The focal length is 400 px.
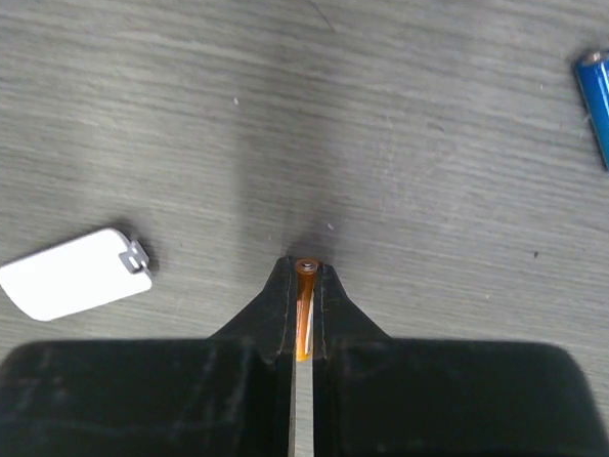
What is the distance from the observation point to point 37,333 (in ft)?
0.560

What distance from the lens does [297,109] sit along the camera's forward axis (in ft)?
0.414

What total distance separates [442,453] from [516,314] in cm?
15.3

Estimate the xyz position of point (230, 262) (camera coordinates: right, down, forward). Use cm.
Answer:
(-2.8, 1.3, 15.2)

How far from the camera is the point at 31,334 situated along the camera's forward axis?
17.1 centimetres

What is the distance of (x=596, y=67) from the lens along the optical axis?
0.112m

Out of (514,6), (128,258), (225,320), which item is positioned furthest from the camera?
(225,320)

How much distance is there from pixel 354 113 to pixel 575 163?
0.254 feet

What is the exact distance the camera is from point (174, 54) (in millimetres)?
120

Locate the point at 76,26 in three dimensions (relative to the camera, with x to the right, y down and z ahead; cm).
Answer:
(-6.7, -5.9, 11.7)

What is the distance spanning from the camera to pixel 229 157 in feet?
0.439

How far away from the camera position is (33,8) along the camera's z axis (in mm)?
115

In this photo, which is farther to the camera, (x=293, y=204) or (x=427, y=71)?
(x=293, y=204)

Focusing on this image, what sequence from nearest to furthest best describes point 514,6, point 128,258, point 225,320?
point 514,6
point 128,258
point 225,320

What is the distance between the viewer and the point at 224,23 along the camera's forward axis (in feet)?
0.379

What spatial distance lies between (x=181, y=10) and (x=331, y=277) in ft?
0.296

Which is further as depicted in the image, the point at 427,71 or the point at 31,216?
the point at 31,216

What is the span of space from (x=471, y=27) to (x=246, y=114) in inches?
2.84

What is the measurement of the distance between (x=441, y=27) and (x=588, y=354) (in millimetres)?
151

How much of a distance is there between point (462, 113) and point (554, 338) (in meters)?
0.108

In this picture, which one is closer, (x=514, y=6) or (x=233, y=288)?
(x=514, y=6)

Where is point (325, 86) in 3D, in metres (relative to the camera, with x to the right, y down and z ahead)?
(0.007, -0.044, 0.123)

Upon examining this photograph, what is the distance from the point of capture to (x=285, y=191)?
139 mm
